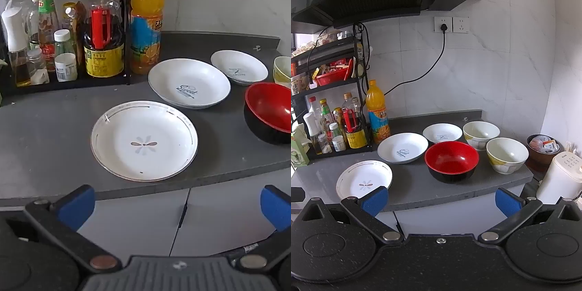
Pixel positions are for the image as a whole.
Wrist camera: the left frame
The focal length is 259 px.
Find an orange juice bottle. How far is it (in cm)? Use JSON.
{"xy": [147, 21], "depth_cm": 56.7}
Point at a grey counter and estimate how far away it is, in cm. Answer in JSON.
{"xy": [44, 138], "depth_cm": 48.2}
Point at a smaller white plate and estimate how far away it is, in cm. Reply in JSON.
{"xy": [239, 67], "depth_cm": 75.6}
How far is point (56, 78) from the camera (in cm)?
60.2
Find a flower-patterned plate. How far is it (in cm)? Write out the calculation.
Pixel: (144, 141)
Edge pixels: (90, 134), (197, 147)
Span in the image = sqrt((197 - 90)**2 + (147 - 134)**2) = 108 px
Actual span ~ 20.1 cm
Depth = focal length * actual span / span in the image = 259 * 20.1 / 108 = 48.2 cm
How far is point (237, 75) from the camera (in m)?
0.73
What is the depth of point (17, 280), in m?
0.04
